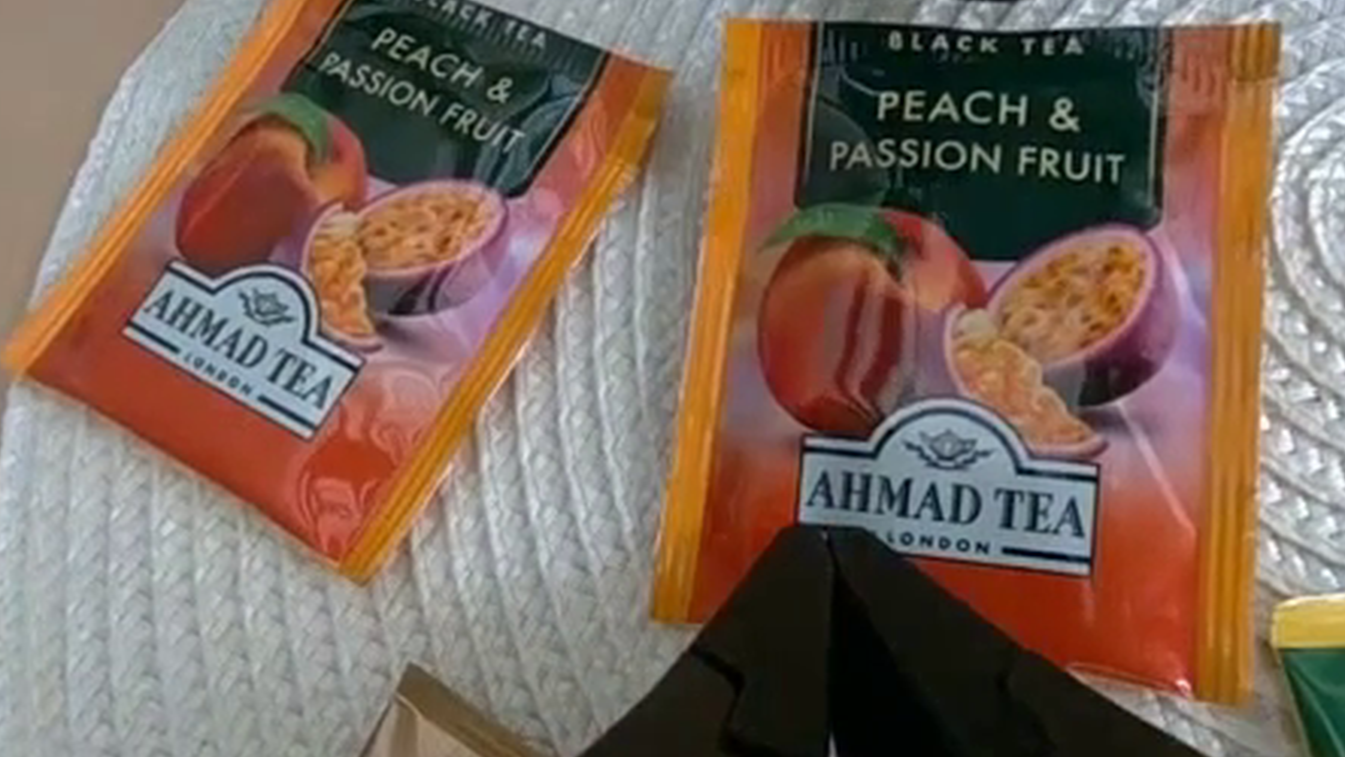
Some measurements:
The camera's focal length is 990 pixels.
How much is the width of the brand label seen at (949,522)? ~1.7 cm
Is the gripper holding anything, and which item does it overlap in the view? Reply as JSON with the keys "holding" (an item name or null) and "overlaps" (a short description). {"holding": null, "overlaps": "the right-hand peach and passion fruit tea packet"}
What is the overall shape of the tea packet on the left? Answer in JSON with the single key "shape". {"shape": "rectangular"}
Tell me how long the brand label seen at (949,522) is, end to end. ~3.0 cm
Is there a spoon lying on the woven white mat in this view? No, no spoon is visible.
